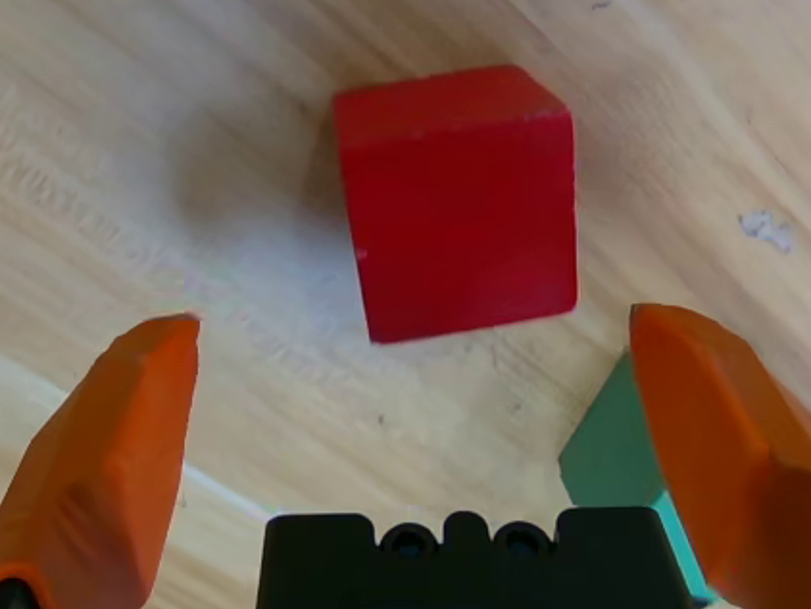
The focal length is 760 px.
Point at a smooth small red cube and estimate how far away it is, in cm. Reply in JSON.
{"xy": [460, 200], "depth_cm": 12.9}
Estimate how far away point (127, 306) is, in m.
0.180
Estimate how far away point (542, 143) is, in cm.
12.5
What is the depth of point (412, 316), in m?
0.139
